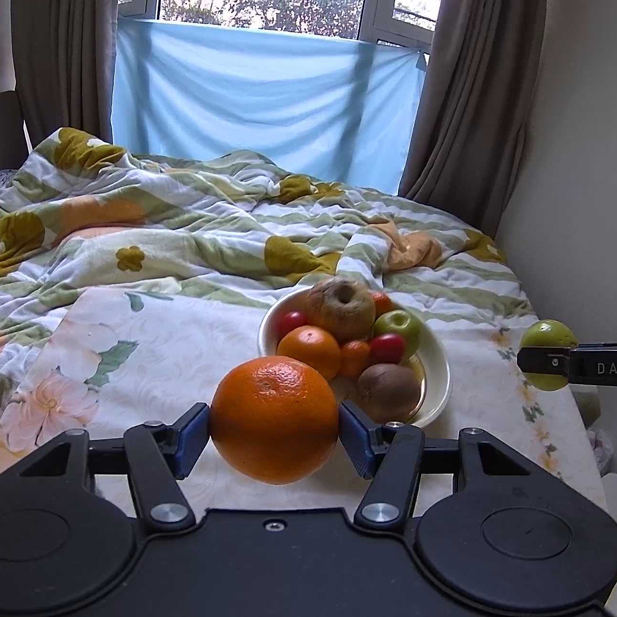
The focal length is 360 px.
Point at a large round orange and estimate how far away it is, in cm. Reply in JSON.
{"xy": [273, 421], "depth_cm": 12.5}
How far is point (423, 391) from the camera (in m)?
0.340
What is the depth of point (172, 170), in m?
1.007
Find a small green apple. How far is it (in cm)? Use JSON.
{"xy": [398, 321], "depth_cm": 35.5}
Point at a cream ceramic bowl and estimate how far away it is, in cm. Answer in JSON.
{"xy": [431, 353], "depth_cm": 36.4}
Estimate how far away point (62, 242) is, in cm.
77.4
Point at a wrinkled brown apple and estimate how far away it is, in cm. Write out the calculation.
Pixel: (340, 306)
Edges: (313, 287), (372, 329)
Span in pixels = sqrt((372 - 313)^2 + (329 - 287)^2) = 72 px
Physical span ≈ 7.2 cm
Distance = focal length * physical span / span in pixels = 360 * 7.2 / 72 = 36.0 cm
